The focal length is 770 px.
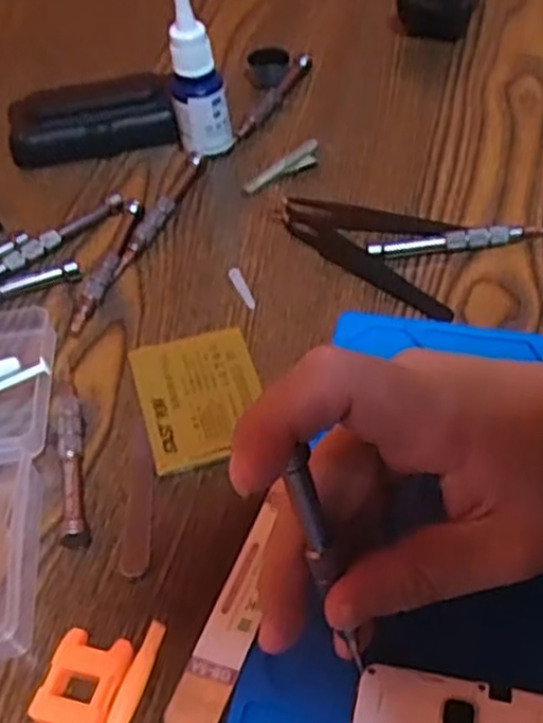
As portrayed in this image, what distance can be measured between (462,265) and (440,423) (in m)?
0.217

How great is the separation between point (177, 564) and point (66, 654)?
0.176 ft

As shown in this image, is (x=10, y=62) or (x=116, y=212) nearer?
(x=116, y=212)

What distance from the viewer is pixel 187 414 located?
0.349 meters

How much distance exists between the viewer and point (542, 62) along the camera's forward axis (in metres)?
0.530

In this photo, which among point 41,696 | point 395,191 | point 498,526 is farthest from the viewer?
point 395,191

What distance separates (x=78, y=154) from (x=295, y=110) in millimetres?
136

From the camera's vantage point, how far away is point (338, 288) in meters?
0.402

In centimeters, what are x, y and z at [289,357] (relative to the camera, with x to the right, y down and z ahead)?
(0.9, -0.2, 37.5)

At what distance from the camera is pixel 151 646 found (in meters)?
0.279

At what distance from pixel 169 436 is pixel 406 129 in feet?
0.851

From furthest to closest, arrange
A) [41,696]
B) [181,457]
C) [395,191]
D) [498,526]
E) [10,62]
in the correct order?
[10,62] → [395,191] → [181,457] → [41,696] → [498,526]

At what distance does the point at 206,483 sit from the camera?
1.085 ft

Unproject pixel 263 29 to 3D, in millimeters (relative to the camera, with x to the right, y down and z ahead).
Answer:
(-5, -232, 578)

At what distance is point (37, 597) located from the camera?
30.1cm

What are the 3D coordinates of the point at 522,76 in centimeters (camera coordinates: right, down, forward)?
(16.3, -18.4, 51.6)

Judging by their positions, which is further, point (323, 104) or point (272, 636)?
point (323, 104)

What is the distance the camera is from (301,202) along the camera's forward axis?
434 mm

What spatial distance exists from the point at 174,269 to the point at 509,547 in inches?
10.09

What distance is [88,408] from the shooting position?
0.361 meters

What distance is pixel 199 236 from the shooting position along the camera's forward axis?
439mm

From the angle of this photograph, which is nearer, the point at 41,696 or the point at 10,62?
the point at 41,696

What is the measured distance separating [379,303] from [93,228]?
0.550 ft
